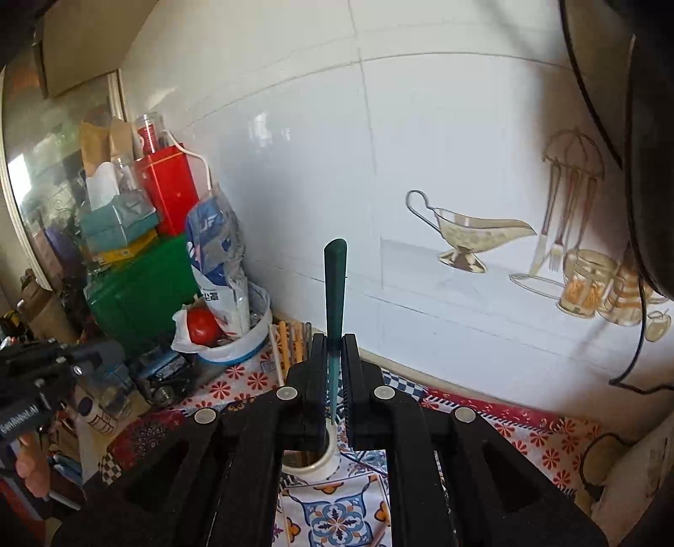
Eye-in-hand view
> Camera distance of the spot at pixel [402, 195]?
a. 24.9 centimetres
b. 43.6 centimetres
a.
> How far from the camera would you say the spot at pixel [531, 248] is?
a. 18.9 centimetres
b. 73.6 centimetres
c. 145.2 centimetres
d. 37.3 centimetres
a.
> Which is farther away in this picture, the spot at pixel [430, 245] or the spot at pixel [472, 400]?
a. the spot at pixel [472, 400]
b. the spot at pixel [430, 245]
a.
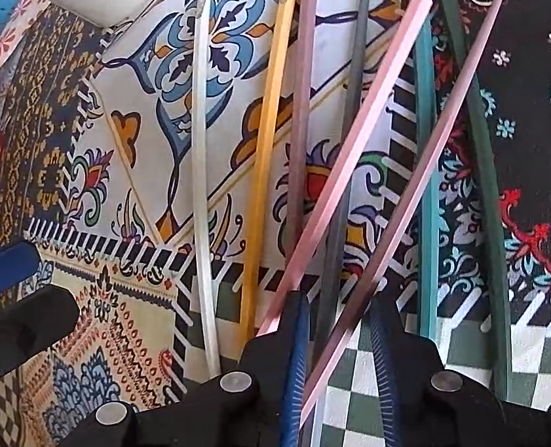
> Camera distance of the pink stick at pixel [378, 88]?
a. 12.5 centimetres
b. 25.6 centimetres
a.
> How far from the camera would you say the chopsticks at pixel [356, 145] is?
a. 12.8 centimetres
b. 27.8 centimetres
a.
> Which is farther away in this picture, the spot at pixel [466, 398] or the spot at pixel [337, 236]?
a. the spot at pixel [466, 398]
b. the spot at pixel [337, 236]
b.
